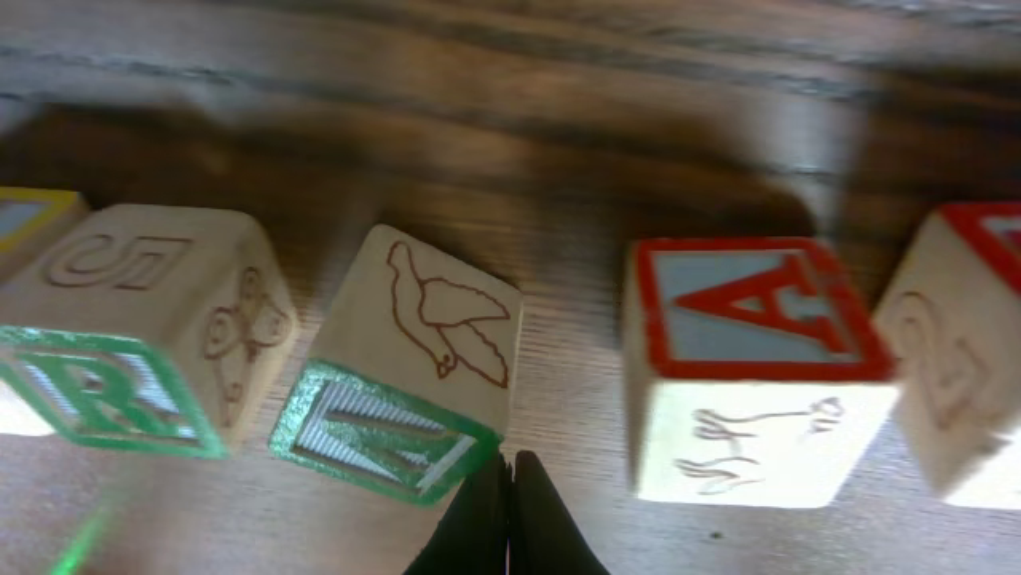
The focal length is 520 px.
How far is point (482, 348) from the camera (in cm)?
8.2
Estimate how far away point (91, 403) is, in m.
0.08
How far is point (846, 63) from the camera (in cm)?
6.4
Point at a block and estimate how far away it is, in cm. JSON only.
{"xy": [391, 424], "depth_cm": 7.7}
